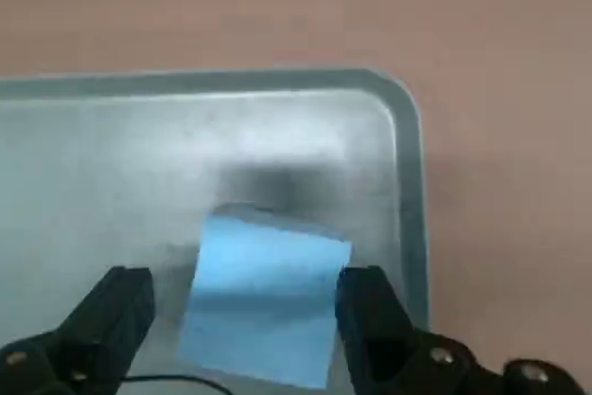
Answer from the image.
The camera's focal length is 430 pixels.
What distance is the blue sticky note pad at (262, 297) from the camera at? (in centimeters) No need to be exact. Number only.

17

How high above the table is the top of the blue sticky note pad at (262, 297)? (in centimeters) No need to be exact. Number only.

6

